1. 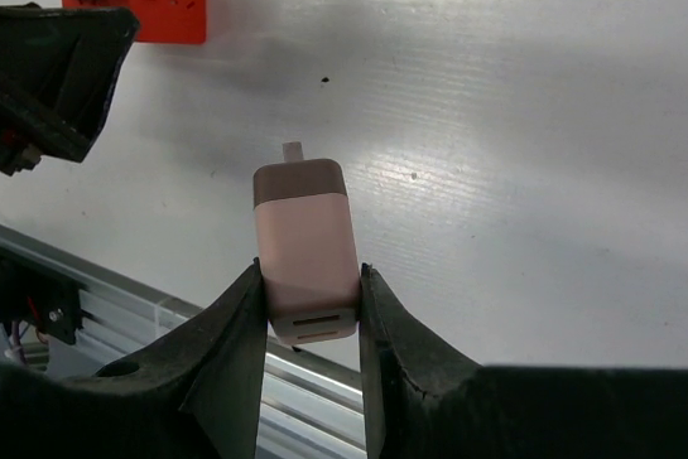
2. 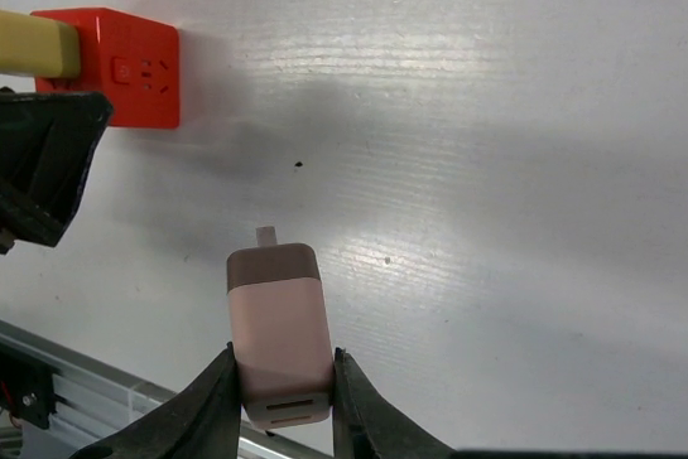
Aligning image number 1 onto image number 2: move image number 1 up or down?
down
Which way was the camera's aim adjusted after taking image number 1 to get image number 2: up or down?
up
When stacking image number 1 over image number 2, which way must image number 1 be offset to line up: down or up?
down
